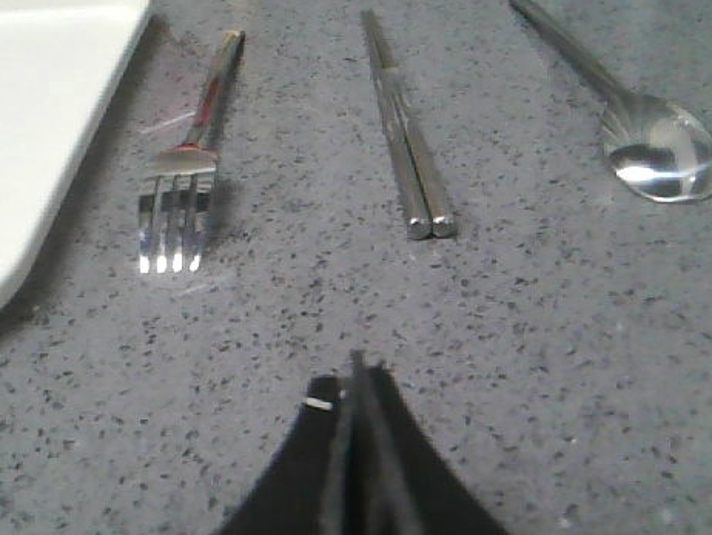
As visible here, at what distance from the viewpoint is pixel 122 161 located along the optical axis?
0.896ft

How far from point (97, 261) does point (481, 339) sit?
4.57 inches

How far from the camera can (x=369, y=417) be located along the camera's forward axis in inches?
3.86

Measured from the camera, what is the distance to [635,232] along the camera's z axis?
0.23 metres

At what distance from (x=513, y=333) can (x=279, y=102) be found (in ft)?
0.51

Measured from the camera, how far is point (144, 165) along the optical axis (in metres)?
0.27

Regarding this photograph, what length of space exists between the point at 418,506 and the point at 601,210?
17.7cm

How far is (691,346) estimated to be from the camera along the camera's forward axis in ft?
0.62

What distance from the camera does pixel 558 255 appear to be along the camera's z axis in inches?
8.65

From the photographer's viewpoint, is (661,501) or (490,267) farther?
(490,267)

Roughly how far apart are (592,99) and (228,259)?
0.523 feet

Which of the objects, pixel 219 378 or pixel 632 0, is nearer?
pixel 219 378

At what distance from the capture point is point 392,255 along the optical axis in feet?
0.73

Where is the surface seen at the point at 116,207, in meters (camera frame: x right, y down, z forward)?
(-0.079, -0.020, 0.250)

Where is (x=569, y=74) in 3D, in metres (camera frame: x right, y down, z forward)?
(0.088, -0.079, 0.311)

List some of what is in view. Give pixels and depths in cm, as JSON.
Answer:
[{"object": "spoon", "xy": [631, 102], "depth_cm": 28.7}, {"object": "fork", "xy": [188, 164], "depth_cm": 24.2}]

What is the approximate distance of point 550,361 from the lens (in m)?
0.19

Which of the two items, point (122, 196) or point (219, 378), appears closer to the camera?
point (219, 378)
